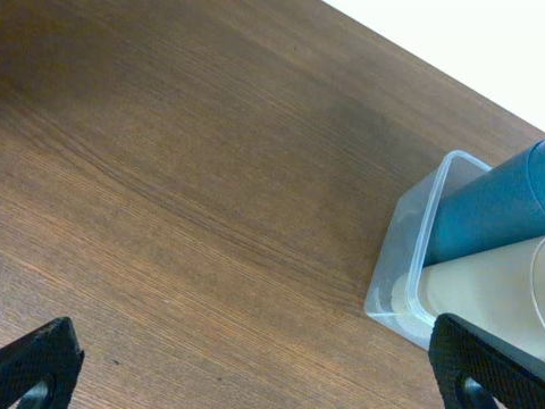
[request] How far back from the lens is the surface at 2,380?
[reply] 6.5 cm
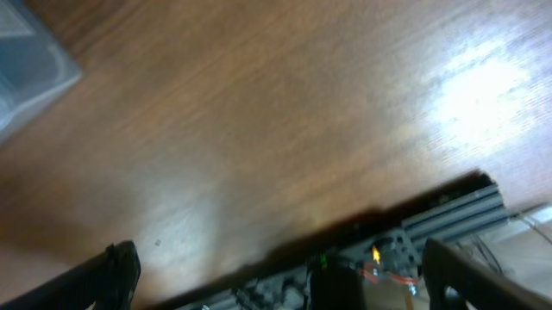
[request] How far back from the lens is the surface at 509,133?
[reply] 27.2 cm
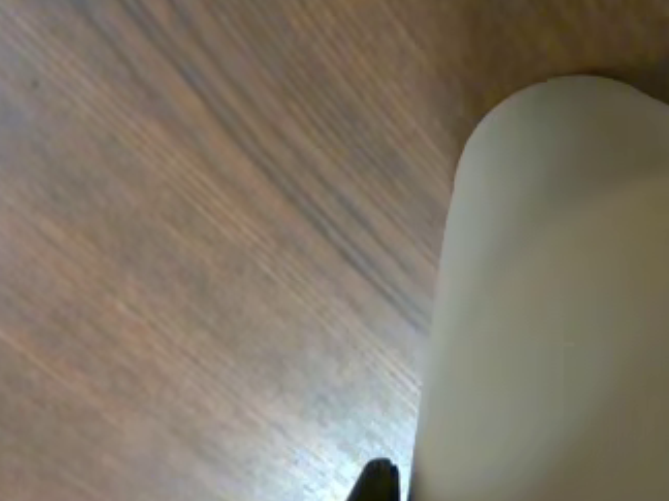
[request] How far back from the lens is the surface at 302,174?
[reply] 20.5 cm
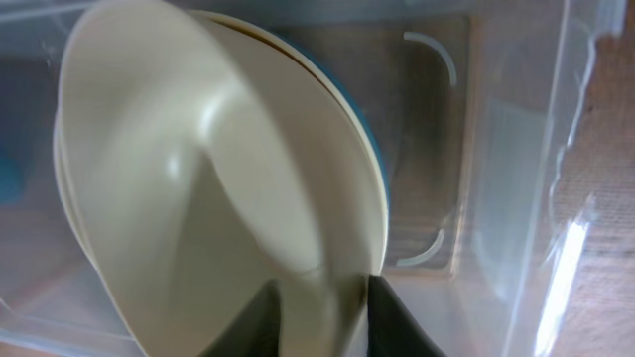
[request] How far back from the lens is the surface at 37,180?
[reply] 30.1 cm
